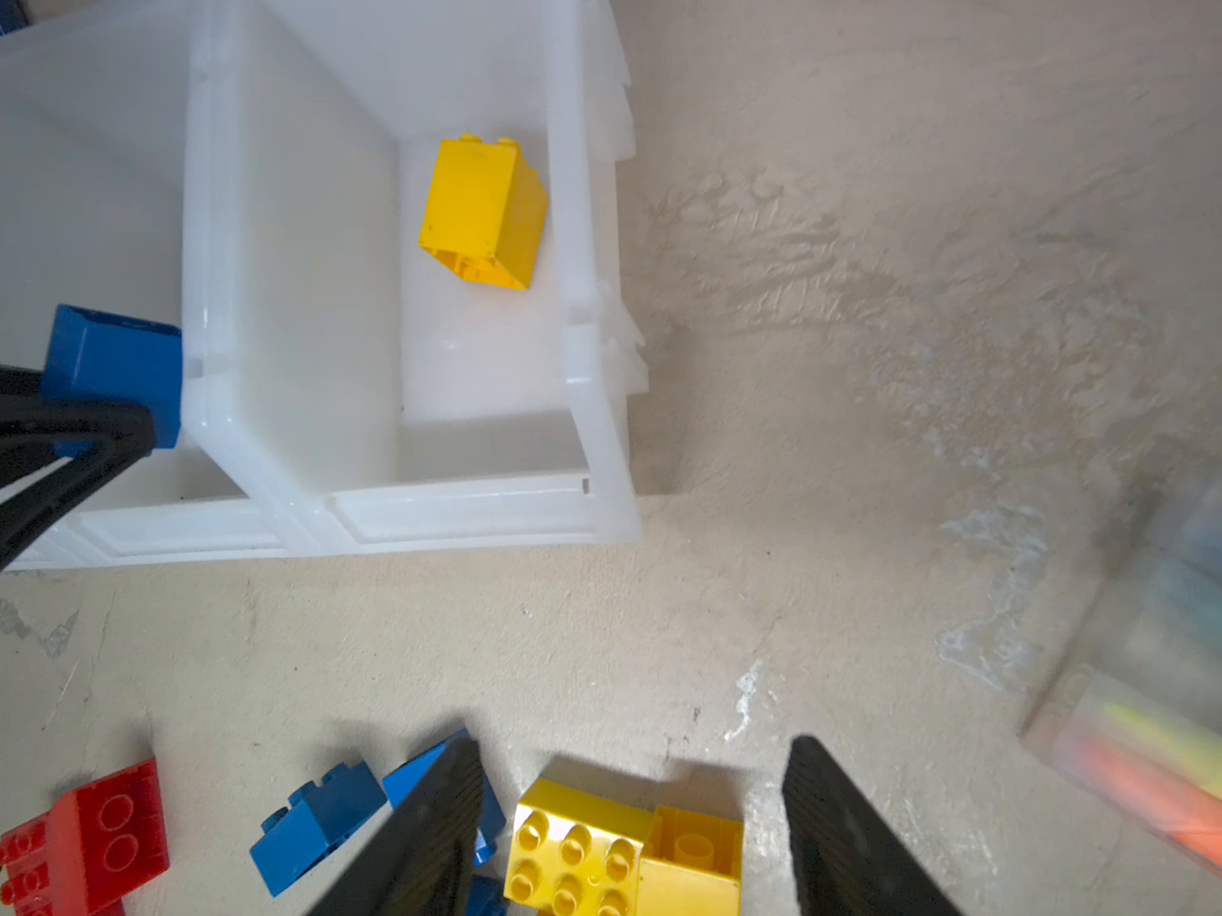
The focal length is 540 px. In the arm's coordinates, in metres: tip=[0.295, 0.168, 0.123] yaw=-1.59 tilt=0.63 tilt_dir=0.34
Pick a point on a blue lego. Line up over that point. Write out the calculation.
Blue lego: pixel (115, 371)
Going straight down, the gripper lands at: (701, 649)
Gap right in the image ≈ -0.174 m
Gap up in the image ≈ 0.087 m
Image right, in the arm's axes = (cos(yaw), sin(yaw)) = (cos(-1.59), sin(-1.59)) = (-0.019, -1.000)
Image up, in the arm's axes = (-sin(yaw), cos(yaw)) = (1.000, -0.019)
Move = gap right · image right + gap up · image up = -0.174 · (-0.019, -1.000) + 0.087 · (1.000, -0.019) = (0.090, 0.172) m
Target = tip + move = (0.295, 0.168) + (0.090, 0.172) = (0.385, 0.340) m
Distance to move = √(0.090² + 0.172²) = 0.194 m
Lined up before the move (within 0.02 m)? 0.194 ≥ 0.02, so no
